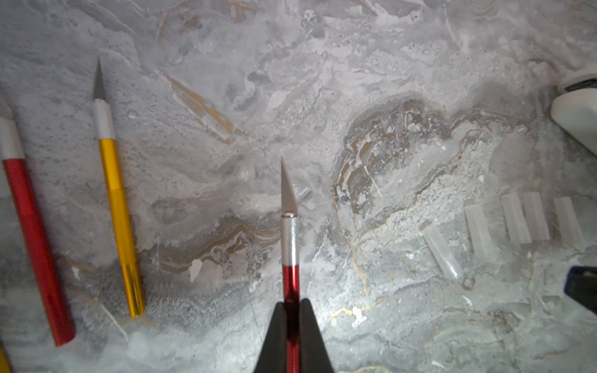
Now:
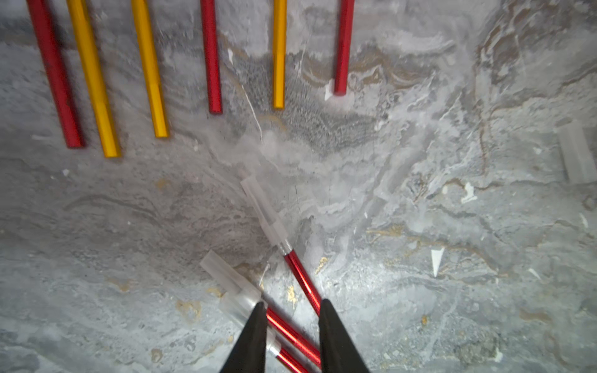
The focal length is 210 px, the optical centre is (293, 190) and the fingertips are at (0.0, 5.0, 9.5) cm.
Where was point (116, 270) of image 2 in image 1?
out of view
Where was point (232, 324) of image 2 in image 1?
out of view
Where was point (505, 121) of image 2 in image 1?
[374, 241]
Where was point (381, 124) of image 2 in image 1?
[256, 284]
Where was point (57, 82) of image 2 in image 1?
out of view
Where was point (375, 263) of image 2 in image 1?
out of view
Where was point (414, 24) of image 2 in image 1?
[267, 184]
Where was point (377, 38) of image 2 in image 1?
[233, 208]
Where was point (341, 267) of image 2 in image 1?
out of view
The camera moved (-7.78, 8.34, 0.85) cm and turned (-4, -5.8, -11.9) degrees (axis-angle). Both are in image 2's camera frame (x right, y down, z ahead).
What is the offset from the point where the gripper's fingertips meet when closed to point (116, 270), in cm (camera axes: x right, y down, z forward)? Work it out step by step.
Match in image 1: out of view, so can't triangulate
Depth by eye ≈ 12.3 cm
Right of the camera ≈ -10.4 cm
Down from the camera ≈ 4.4 cm
From the fingertips = (right, down, depth) - fingertips = (-10.4, 4.4, 12.3) - (0.0, 5.0, 9.5) = (-10.4, -0.6, 2.8) cm
Between the fingers? no
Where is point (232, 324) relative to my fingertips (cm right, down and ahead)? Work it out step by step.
Match in image 1: out of view, so can't triangulate
Depth by eye ≈ 13.3 cm
Right of the camera ≈ -3.9 cm
Down from the camera ≈ 7.9 cm
From the fingertips = (right, down, depth) - fingertips = (-3.9, 7.9, 13.3) - (0.0, 5.0, 9.5) = (-3.9, 2.9, 3.8) cm
Between the fingers? no
